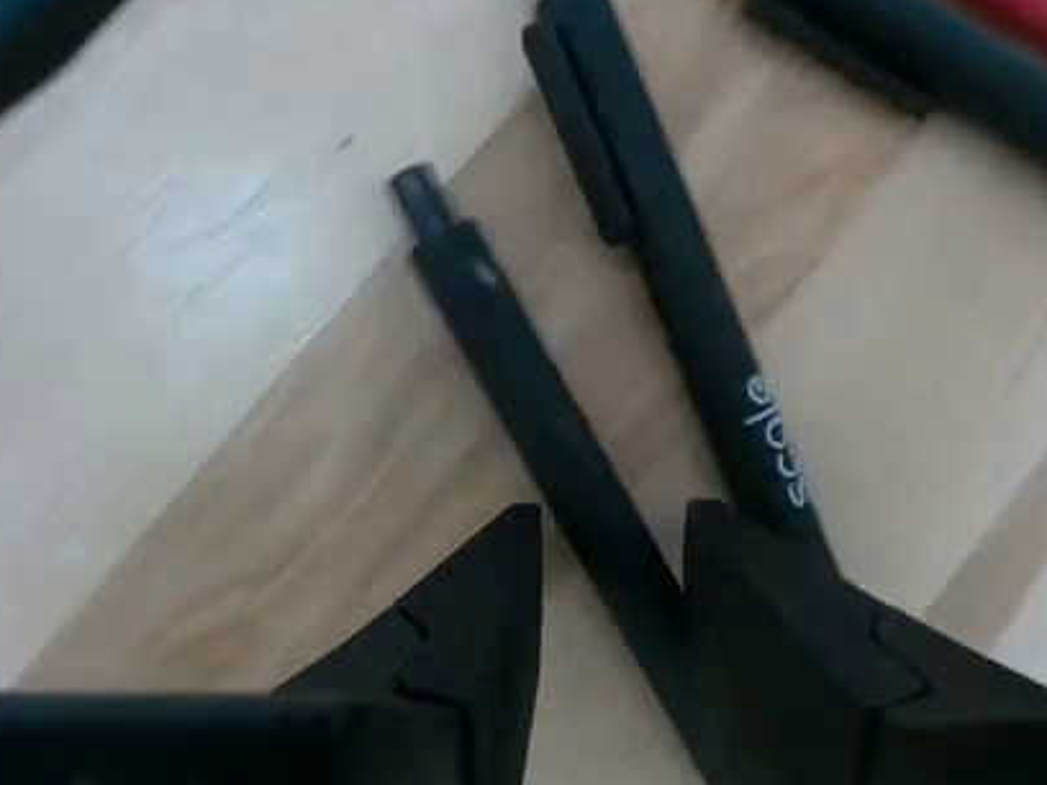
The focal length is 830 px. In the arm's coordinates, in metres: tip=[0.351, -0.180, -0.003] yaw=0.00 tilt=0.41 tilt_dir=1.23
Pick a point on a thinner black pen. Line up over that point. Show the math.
Thinner black pen: at (524, 391)
Going straight down, the gripper lands at: (618, 542)
Error right in the image ~ -0.013 m
Error up in the image ~ 0.020 m
Image right, in the arm's axes = (cos(yaw), sin(yaw)) = (cos(0.00), sin(0.00)) = (1.000, 0.000)
Image up, in the arm's axes = (-sin(yaw), cos(yaw)) = (0.000, 1.000)
Move = error right * image right + error up * image up = -0.013 * (1.000, 0.000) + 0.020 * (0.000, 1.000) = (-0.013, 0.020) m
New position = tip + move = (0.351, -0.180) + (-0.013, 0.020) = (0.338, -0.160) m
Distance to move = sqrt((-0.013)**2 + 0.020**2) = 0.024 m
Lined up to begin with (within 0.02 m)? 0.024 >= 0.02, so no
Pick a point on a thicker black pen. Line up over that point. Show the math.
Thicker black pen: at (681, 314)
Going straight down, the gripper lands at: (618, 542)
Error right in the image ~ 0.007 m
Error up in the image ~ 0.030 m
Image right, in the arm's axes = (cos(yaw), sin(yaw)) = (cos(0.00), sin(0.00)) = (1.000, 0.000)
Image up, in the arm's axes = (-sin(yaw), cos(yaw)) = (0.000, 1.000)
Move = error right * image right + error up * image up = 0.007 * (1.000, 0.000) + 0.030 * (0.000, 1.000) = (0.007, 0.030) m
New position = tip + move = (0.351, -0.180) + (0.007, 0.030) = (0.358, -0.150) m
Distance to move = sqrt(0.007**2 + 0.030**2) = 0.031 m
Lined up to begin with (within 0.02 m)? 0.031 >= 0.02, so no
